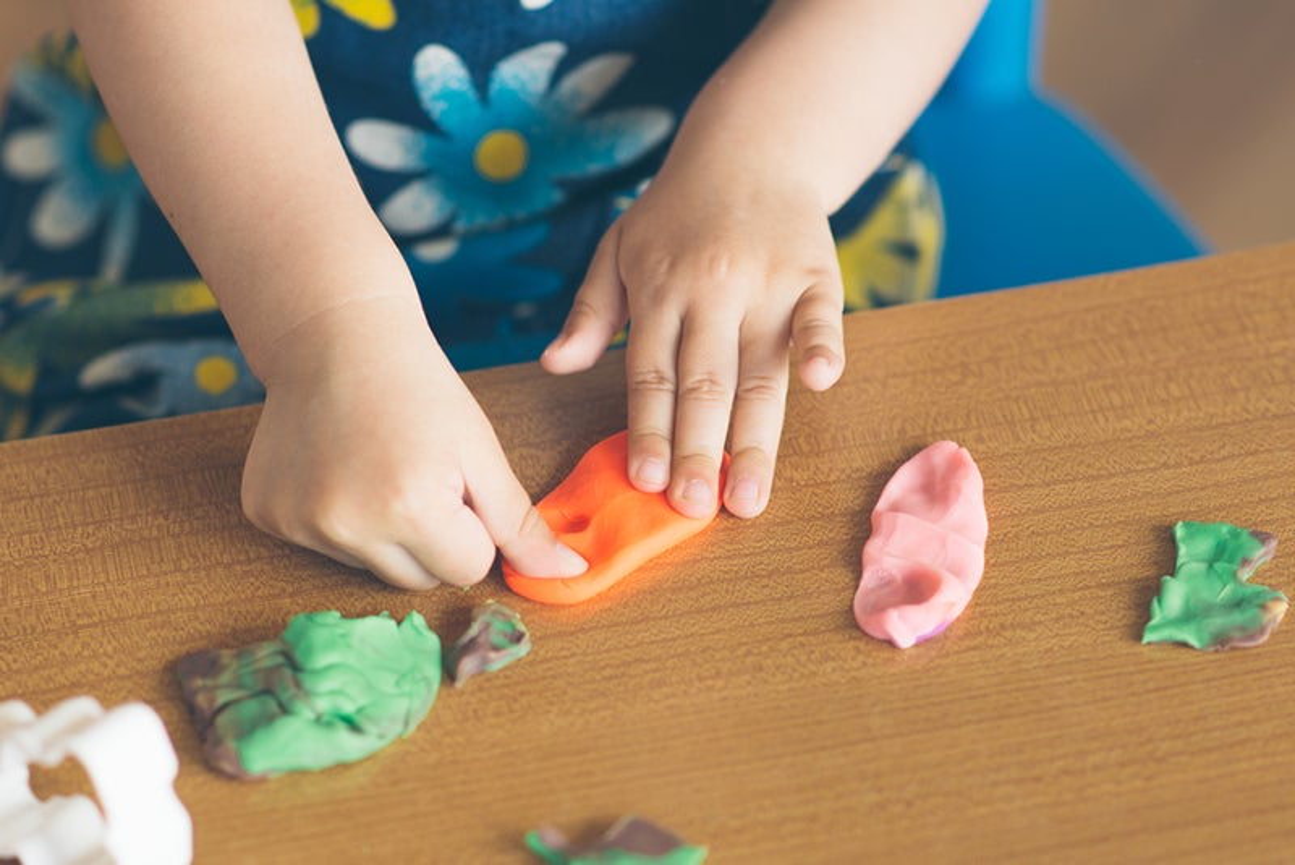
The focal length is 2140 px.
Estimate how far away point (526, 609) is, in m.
0.58
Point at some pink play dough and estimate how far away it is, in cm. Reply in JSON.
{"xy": [923, 548], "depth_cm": 58.4}
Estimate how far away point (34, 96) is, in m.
0.85
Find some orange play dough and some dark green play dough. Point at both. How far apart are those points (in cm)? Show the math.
Orange play dough: pixel (606, 525), depth: about 60.1 cm
Dark green play dough: pixel (311, 692), depth: about 54.1 cm
Offset across the image: about 8.3 cm
Depth offset = 60.1 - 54.1 = 6.0 cm
Straight-line distance = sqrt(offset across the image^2 + depth offset^2) = sqrt(8.3^2 + 6.0^2) = 10.2 cm
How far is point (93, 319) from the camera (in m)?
0.76
